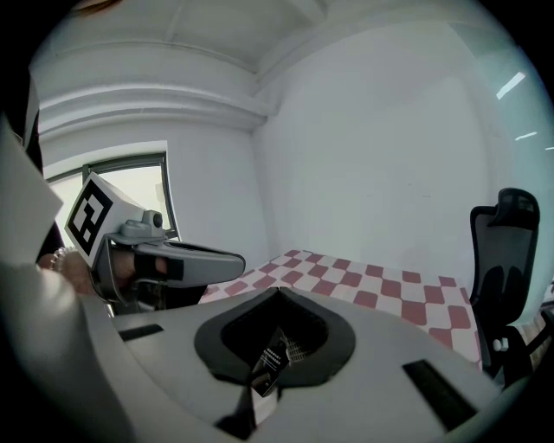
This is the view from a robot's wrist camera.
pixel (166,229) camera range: 47 inches
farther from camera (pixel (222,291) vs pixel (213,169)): pixel (213,169)
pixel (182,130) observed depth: 38 inches
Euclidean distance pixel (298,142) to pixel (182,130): 45 inches
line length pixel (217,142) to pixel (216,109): 14 inches
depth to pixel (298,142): 45 inches
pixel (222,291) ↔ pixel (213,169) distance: 49 inches
